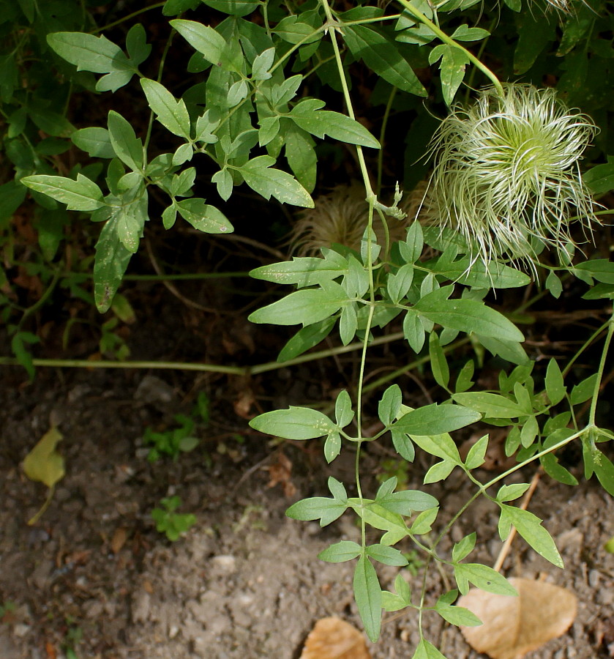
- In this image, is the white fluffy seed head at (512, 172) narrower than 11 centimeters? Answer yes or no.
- Yes
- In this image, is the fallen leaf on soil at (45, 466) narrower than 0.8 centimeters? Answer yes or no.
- No
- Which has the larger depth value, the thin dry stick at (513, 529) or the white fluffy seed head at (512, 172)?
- The thin dry stick
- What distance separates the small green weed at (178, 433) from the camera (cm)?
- Around 45.0 centimeters
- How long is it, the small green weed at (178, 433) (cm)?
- Around 3.8 centimeters
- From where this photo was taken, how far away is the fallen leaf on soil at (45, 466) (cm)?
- Around 45.1 centimeters
